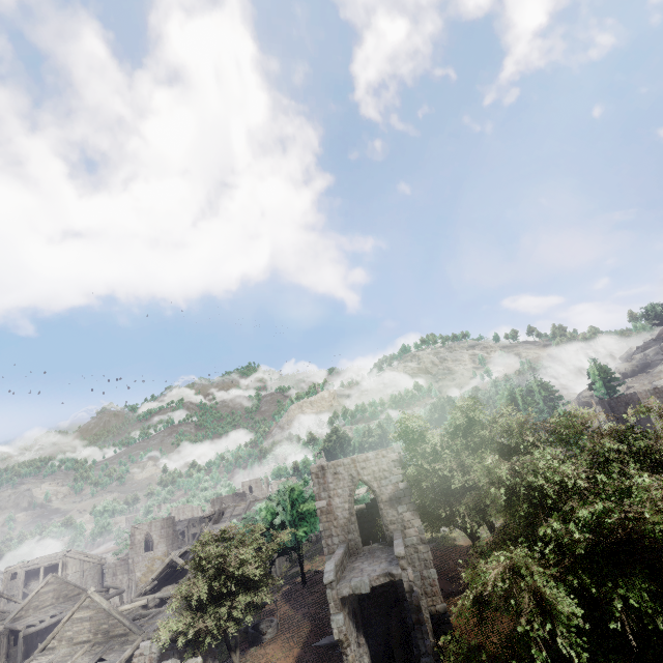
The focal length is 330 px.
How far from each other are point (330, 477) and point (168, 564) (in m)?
24.2

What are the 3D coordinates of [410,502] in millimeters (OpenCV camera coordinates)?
(4792, 10368, 20047)

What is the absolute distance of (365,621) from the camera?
18.3m

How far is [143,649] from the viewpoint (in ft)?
62.2

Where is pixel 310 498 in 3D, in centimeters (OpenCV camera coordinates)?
(-199, 1568, 3106)

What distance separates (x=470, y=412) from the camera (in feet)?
69.1

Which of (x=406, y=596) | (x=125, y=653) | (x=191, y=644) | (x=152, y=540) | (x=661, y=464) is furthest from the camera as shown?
(x=152, y=540)

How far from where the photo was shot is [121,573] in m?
52.3

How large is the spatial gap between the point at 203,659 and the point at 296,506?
13685 millimetres

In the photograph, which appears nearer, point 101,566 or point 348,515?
point 348,515

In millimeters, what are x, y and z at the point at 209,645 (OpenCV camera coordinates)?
(-6695, 17294, 18234)

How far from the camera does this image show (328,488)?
21.1 meters

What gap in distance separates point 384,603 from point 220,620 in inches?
354

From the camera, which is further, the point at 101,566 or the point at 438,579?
the point at 101,566

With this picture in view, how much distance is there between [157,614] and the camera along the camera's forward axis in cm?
2672

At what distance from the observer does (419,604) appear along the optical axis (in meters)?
14.2

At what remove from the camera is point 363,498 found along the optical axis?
3950 cm

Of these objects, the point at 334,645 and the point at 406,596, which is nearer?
the point at 406,596

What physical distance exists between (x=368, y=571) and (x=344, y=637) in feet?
8.69

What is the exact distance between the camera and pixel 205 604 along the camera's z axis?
62.2ft

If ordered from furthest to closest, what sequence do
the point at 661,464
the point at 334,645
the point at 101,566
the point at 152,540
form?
1. the point at 101,566
2. the point at 152,540
3. the point at 334,645
4. the point at 661,464

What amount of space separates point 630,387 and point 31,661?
347ft

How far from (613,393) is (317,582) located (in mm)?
54404
